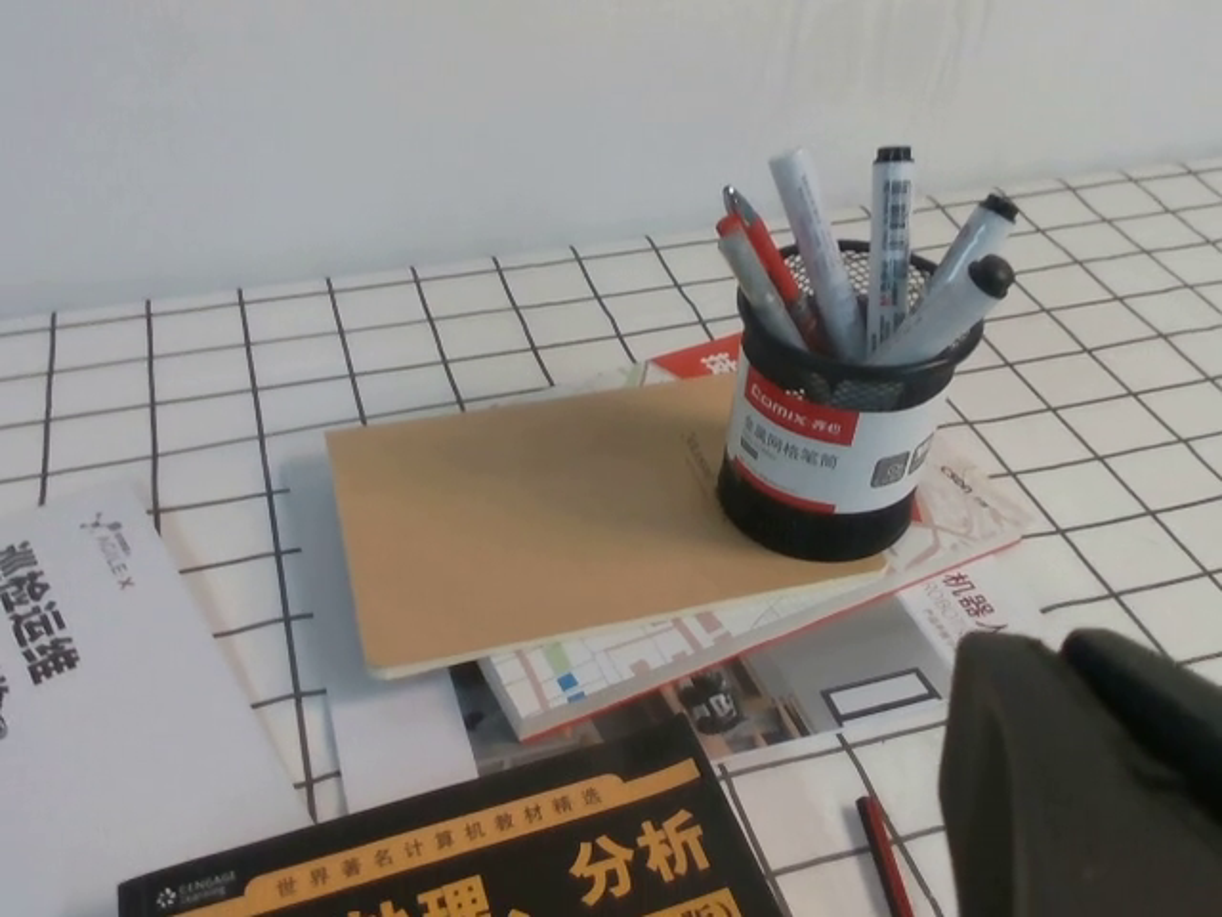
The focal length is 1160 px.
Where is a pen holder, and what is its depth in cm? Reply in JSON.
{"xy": [829, 438], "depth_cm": 44.5}
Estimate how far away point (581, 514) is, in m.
0.511
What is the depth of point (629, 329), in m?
0.670
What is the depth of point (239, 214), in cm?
66.0
